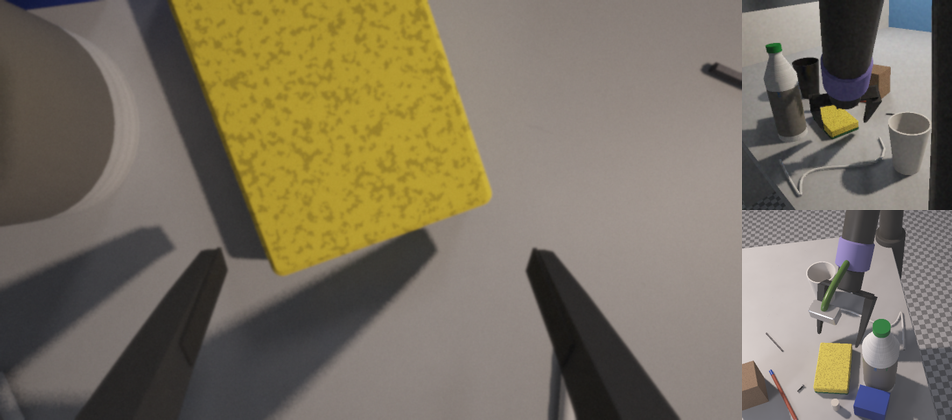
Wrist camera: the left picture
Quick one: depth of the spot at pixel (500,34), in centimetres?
15.3 cm
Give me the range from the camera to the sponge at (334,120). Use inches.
5.2 in
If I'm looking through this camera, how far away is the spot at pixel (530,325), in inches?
6.4 in
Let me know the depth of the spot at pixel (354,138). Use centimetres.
13.2 cm
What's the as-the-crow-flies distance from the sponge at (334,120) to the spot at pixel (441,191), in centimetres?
3.9 cm
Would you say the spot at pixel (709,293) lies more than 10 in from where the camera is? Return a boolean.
False
